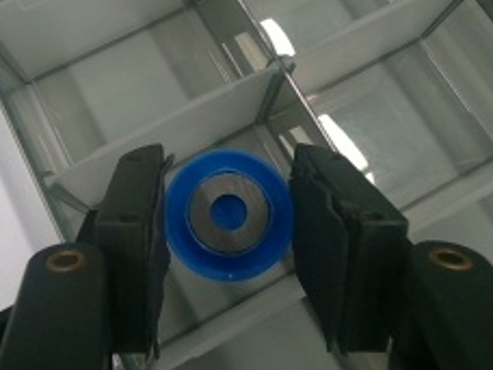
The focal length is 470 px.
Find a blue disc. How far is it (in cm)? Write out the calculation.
Location: (221, 267)
Opposite edges: (229, 150), (229, 280)
Size in the image = 280 - 150 = 130 px
Real size ~ 2.4 cm
Depth = focal length * real size / size in the image = 470 * 2.4 / 130 = 8.7 cm
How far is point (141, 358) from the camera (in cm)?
8.5
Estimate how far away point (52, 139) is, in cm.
15.4
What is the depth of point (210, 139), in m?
0.145
